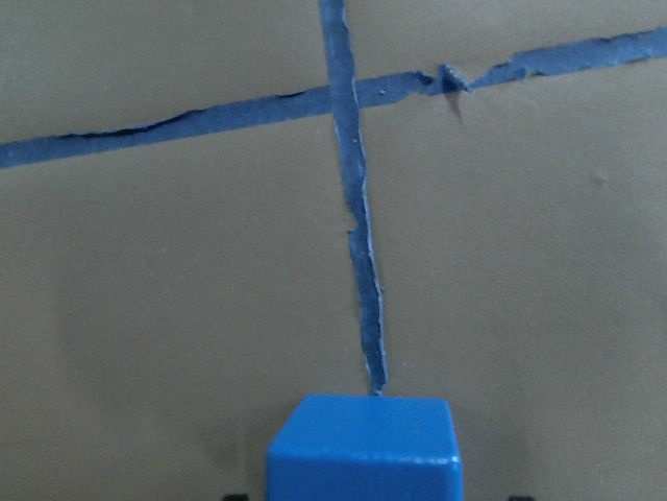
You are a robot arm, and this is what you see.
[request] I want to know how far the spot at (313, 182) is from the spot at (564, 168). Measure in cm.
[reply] Approximately 8.5 cm.
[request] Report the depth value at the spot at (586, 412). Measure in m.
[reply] Around 0.158 m.
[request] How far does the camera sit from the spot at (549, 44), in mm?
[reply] Around 161 mm.
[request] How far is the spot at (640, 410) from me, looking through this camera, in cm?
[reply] Looks like 15.5 cm.
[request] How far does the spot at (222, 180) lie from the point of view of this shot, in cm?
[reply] Approximately 17.8 cm.
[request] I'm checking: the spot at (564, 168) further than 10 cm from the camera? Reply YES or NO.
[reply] YES.
